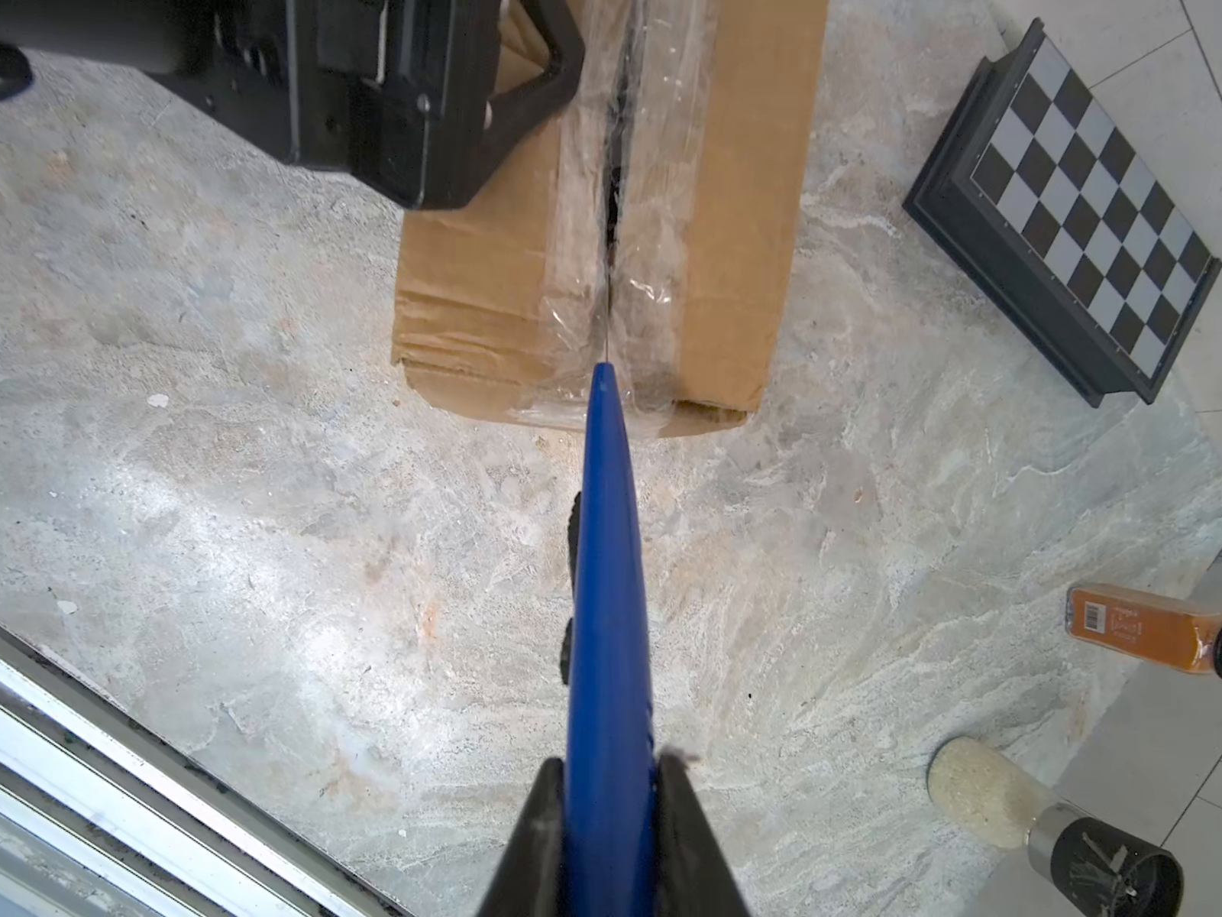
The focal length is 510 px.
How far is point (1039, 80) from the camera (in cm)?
35.1
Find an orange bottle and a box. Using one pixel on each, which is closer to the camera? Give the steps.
Orange bottle: at (1158, 628), depth ≈ 38.8 cm
Box: at (517, 300), depth ≈ 16.3 cm
Depths: 16.3 < 38.8
Closer to the camera: box
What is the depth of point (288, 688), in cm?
29.8
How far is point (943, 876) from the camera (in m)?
0.442
